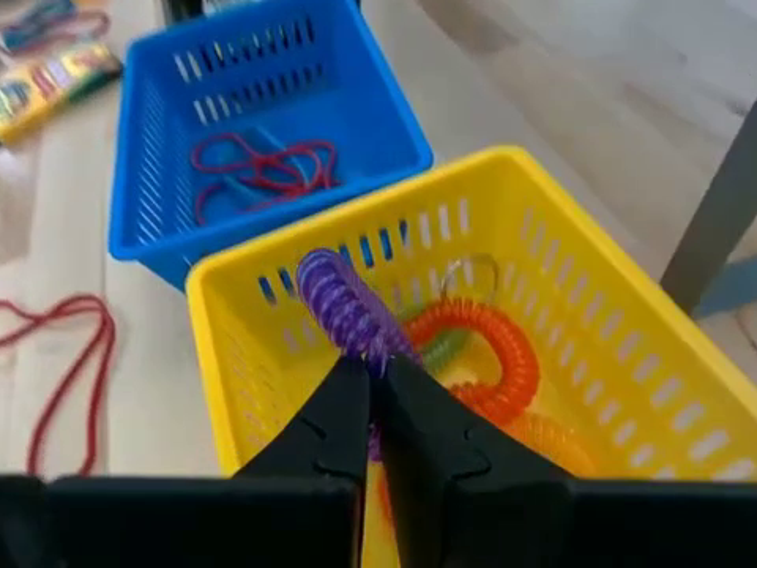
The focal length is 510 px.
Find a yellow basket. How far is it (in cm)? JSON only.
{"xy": [674, 420], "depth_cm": 12.4}
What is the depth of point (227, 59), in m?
0.269
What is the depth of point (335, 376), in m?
0.092
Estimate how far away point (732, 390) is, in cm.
10.7
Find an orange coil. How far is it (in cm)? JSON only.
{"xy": [499, 401], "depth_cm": 14.8}
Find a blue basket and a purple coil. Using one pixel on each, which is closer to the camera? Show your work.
Blue basket: pixel (275, 65), depth ~ 27.5 cm
Purple coil: pixel (355, 317), depth ~ 10.3 cm
Compare the depths: 10.3 < 27.5
Closer to the camera: purple coil
